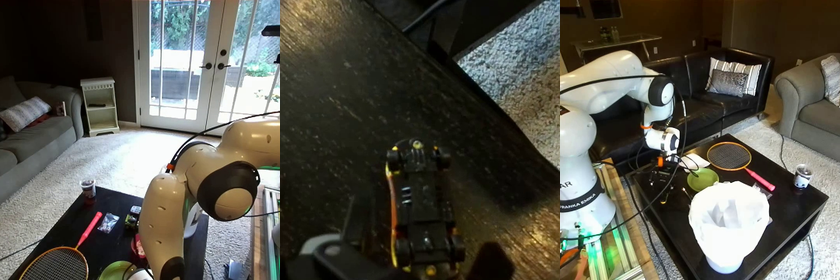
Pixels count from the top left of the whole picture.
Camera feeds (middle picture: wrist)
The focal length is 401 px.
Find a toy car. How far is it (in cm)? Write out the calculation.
Position in the image: (425, 209)
Edge pixels: (391, 217), (453, 212)
Size in pixels = √((453 − 391)² + (217 − 212)²) = 62 px
Real size ≈ 2.8 cm
Distance from the camera = focal length × real size / size in pixels = 401 × 2.8 / 62 = 18.1 cm
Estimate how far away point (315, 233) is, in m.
0.191
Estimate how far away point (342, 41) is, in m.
0.231
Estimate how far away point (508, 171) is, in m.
0.215
